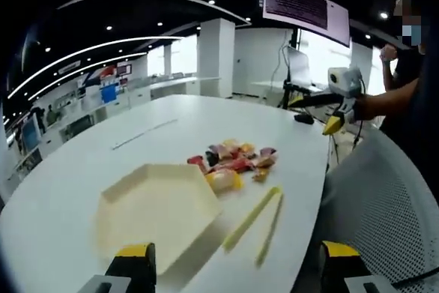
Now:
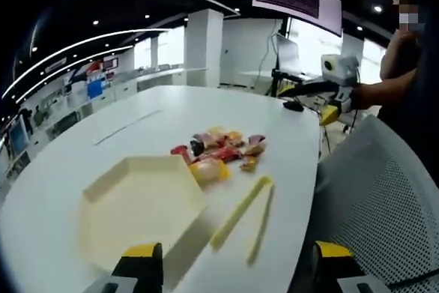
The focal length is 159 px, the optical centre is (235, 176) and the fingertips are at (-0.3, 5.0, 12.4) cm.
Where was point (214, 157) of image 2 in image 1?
[228, 168]
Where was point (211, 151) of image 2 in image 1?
[225, 162]
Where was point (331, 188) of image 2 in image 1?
[337, 200]
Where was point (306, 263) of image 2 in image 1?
[312, 263]
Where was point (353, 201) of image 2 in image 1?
[358, 213]
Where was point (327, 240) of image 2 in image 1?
[334, 241]
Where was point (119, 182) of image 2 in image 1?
[137, 186]
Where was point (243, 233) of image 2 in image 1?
[252, 238]
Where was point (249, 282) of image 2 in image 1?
[255, 284]
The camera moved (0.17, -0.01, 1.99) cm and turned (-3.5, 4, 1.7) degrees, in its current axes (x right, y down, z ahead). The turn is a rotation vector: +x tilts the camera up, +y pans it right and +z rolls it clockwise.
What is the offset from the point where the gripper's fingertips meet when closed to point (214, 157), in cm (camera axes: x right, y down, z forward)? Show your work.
In image 1: (228, 168)
Lens distortion: small
Without the rotation = (228, 168) rotated by (3.5, -4, -1.7) degrees = (216, 159)
Shift in x = 216 - 214 = 2 px, too small to triangulate
Depth by eye: about 28.5 cm
Right of the camera = (x - centre x) * depth / focal length = (214 - 235) * 28.5 / 159 = -3.8 cm
Down from the camera = (y - centre y) * depth / focal length = (157 - 176) * 28.5 / 159 = -3.4 cm
From the fingertips = (right, down, depth) - fingertips = (-3.8, -3.4, 28.5) - (-0.3, 5.0, 12.4) = (-3.5, -8.4, 16.1) cm
Between the fingers? no
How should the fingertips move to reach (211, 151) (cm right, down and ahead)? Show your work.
In image 1: (225, 162)
Lens distortion: small
Without the rotation = (225, 162) rotated by (3.5, -4, -1.7) degrees = (213, 152)
Shift in x = 213 - 211 = 2 px, too small to triangulate
Depth by eye: about 29.9 cm
Right of the camera = (x - centre x) * depth / focal length = (211 - 235) * 29.9 / 159 = -4.5 cm
Down from the camera = (y - centre y) * depth / focal length = (151 - 176) * 29.9 / 159 = -4.7 cm
From the fingertips = (right, down, depth) - fingertips = (-4.5, -4.7, 29.9) - (-0.3, 5.0, 12.4) = (-4.2, -9.7, 17.5) cm
Between the fingers? no
